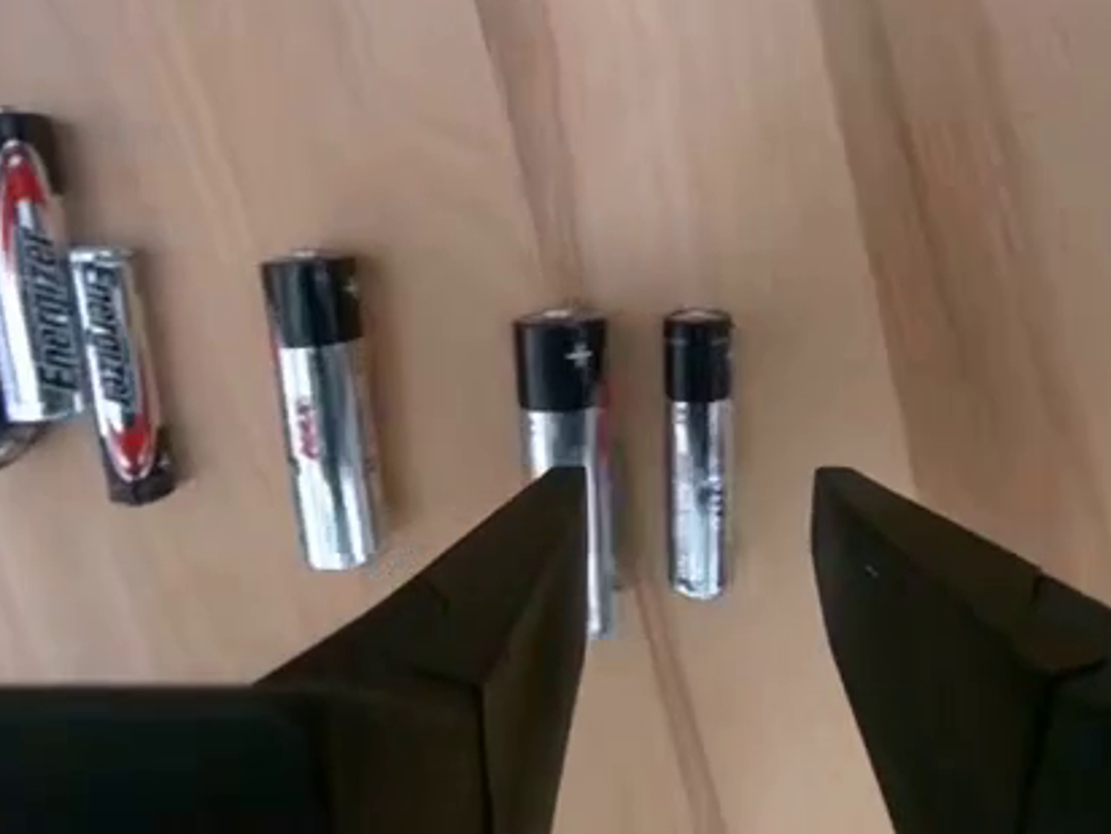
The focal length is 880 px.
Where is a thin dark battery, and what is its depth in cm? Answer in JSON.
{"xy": [122, 390], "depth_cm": 14.2}
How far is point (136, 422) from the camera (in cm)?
14.4
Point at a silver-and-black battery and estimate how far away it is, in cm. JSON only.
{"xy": [697, 325], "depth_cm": 12.7}
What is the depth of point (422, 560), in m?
0.148
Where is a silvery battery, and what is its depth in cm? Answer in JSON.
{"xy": [1, 141], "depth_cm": 13.3}
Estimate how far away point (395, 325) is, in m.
0.140
